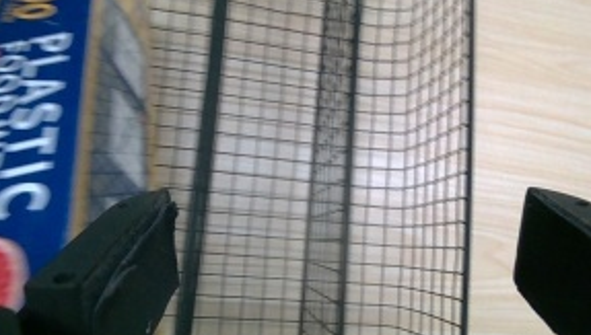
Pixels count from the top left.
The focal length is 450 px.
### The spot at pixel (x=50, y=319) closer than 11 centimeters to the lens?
Yes.

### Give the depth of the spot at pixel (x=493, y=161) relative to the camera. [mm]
358 millimeters.

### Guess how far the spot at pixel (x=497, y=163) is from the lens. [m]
0.359 meters.

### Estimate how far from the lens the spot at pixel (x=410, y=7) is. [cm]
36.3 centimeters.

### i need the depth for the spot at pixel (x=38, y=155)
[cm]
13.4 centimeters.

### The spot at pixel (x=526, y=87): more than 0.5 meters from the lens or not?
No.

